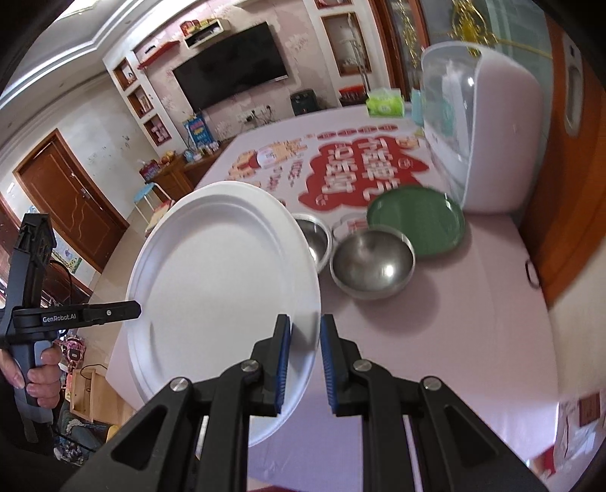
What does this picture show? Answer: A gripper holds a white plate over a table with metal bowls and a green dish, in a room with a wall-mounted TV, while a hand holds another gripper at the left.
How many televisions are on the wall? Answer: There is one television on the wall.
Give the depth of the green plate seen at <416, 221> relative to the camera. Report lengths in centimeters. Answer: 36.4cm
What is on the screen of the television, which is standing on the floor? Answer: The television is on the wall, and its screen is dark.
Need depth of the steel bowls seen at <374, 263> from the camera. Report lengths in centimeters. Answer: 31.1cm
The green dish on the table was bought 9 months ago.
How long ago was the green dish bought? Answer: 9 months ago
